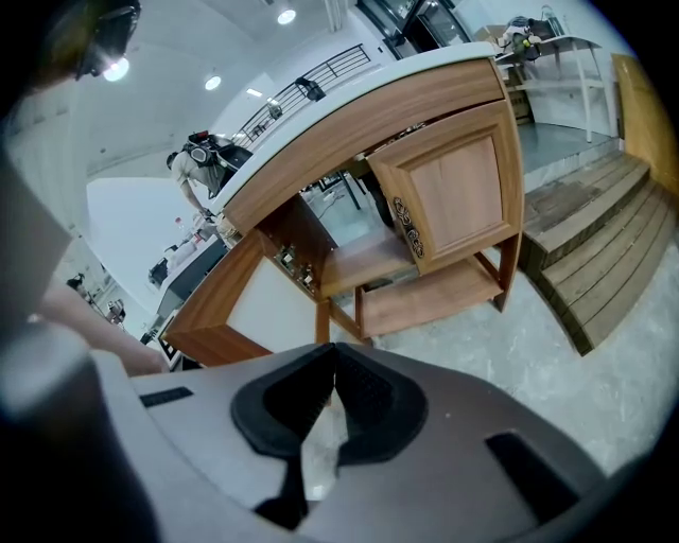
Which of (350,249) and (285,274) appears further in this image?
(350,249)

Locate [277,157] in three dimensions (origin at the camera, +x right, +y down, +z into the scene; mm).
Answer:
(-100, -178, 223)

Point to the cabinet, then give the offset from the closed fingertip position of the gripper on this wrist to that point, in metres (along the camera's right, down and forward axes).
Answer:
(371, 128), offset (0.055, -0.253, 0.082)

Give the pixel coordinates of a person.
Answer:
[196,160]

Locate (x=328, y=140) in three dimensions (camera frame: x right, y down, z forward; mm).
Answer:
(-16, -189, 204)

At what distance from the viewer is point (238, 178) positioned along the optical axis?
0.805 feet

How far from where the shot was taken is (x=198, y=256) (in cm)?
67.6

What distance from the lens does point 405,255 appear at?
0.39 meters

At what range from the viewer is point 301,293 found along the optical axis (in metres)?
0.38

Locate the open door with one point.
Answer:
(239, 308)

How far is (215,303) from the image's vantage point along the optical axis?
0.20m

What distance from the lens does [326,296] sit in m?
0.45

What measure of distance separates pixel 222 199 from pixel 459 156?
447 mm

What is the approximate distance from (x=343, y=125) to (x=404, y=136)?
0.09 m

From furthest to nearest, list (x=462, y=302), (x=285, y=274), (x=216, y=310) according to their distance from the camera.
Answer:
(x=462, y=302) > (x=285, y=274) > (x=216, y=310)

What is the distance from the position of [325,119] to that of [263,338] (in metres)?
0.36

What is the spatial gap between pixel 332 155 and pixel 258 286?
0.26 metres

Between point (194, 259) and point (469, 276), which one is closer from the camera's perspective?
point (469, 276)

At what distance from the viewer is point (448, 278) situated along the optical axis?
0.57 meters

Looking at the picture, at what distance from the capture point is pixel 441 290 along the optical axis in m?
0.56
